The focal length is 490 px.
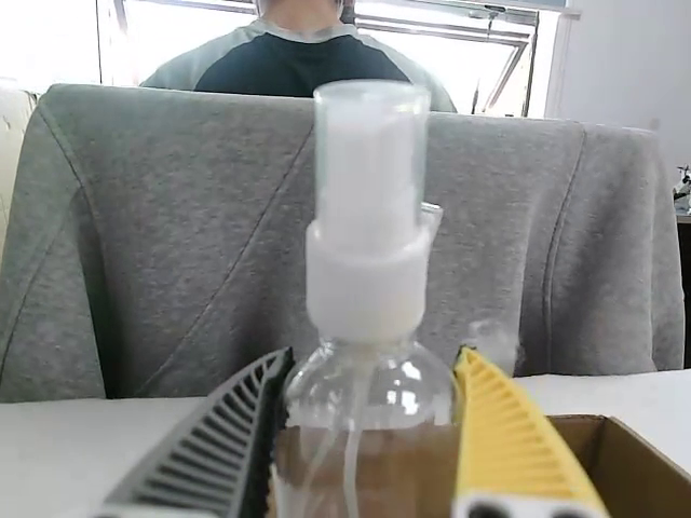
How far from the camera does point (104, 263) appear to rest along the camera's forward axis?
37.4 centimetres

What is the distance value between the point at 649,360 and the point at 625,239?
0.113m

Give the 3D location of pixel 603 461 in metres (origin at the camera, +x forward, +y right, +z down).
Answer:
(0.248, 0.130, 0.102)

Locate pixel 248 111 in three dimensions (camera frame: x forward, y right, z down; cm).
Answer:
(34.5, -7.0, -10.5)

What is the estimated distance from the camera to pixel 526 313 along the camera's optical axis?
0.420m

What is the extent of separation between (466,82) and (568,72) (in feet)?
1.848

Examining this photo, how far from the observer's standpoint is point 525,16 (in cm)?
285.4

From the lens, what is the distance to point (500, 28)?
286.8 centimetres

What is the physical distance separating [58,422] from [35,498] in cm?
7.7

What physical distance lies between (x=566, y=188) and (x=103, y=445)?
1.280 ft

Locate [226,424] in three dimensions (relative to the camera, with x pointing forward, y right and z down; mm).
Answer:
(93, -23, 31)

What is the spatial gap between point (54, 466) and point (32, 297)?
0.123 metres

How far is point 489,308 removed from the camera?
0.404 meters

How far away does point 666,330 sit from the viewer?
0.437m

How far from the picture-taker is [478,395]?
0.105 m

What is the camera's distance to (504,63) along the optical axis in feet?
9.561

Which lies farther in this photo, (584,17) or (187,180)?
(584,17)

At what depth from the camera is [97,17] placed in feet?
7.155

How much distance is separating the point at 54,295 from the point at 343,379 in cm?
34.0

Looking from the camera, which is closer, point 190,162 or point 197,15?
point 190,162

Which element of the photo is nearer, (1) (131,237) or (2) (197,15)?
(1) (131,237)
